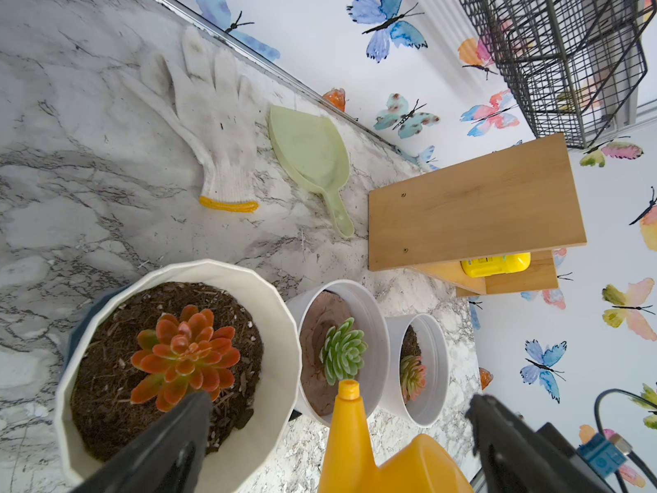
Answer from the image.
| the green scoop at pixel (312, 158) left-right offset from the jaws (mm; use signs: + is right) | -43 |
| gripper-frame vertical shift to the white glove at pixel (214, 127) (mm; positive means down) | -63 |
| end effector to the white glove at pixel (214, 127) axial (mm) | 289 |
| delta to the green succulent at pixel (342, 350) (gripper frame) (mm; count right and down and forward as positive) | (3, 114, 137) |
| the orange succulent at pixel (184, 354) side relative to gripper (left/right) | left |
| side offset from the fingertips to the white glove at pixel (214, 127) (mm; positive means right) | -147 |
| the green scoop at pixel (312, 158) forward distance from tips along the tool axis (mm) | 399 |
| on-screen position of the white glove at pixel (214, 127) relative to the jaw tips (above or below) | above |
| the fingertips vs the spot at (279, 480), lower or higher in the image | higher |
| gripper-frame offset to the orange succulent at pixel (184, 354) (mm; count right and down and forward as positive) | (-100, 48, 68) |
